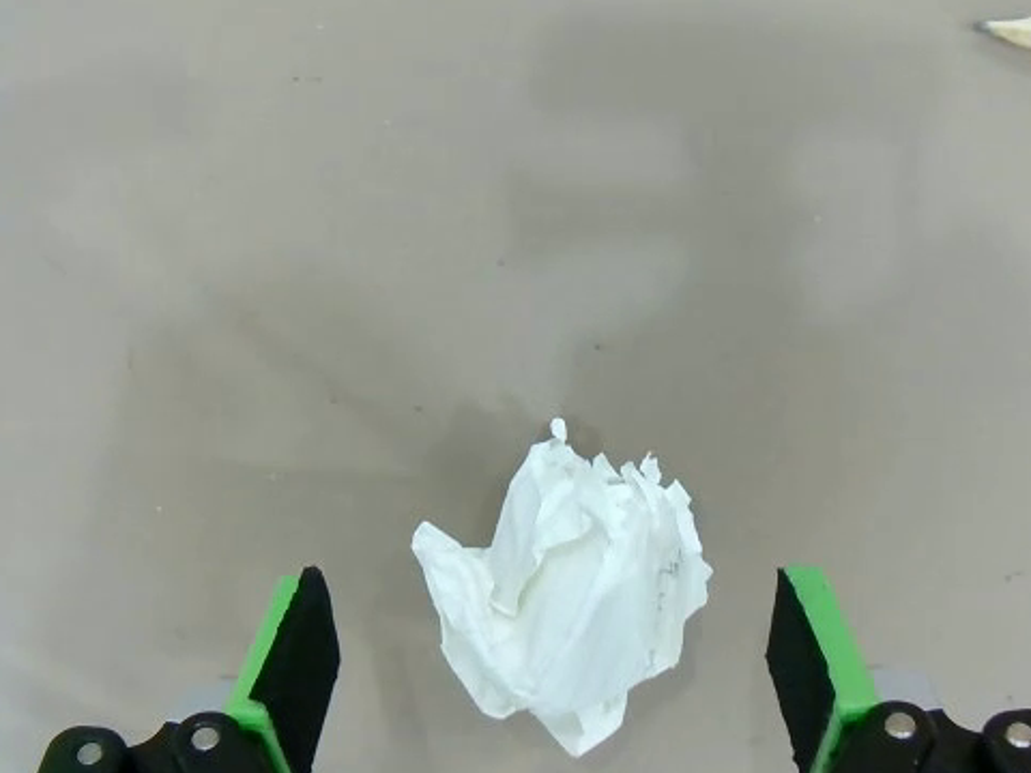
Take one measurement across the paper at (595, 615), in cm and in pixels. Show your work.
Actual span ≈ 4.2 cm
Opposite edges: (506, 502), (645, 679)
Span in pixels = sqrt((645 - 506)^2 + (679 - 502)^2) = 225 px
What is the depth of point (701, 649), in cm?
17.0
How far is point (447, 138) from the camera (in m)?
0.153
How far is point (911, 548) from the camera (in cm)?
15.9
